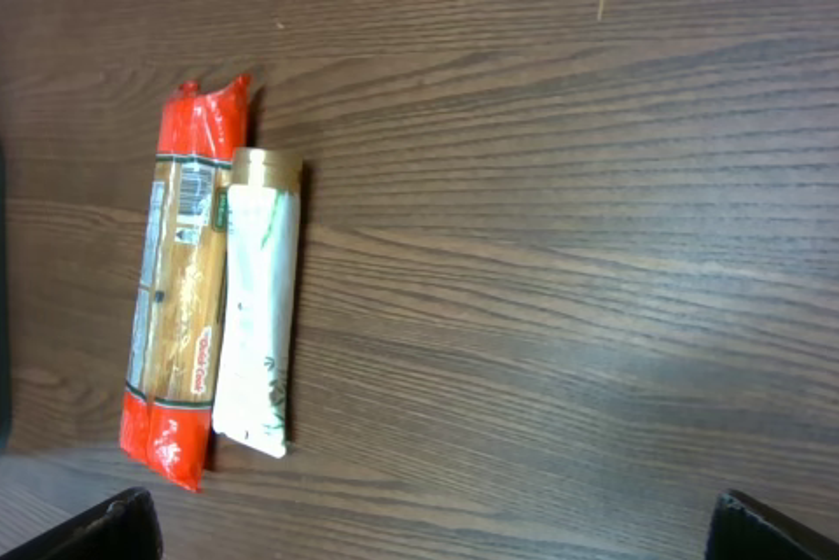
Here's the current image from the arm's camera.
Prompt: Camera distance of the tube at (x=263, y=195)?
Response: About 37.9 centimeters from the camera.

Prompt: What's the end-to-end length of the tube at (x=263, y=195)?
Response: 21.1 centimeters or so.

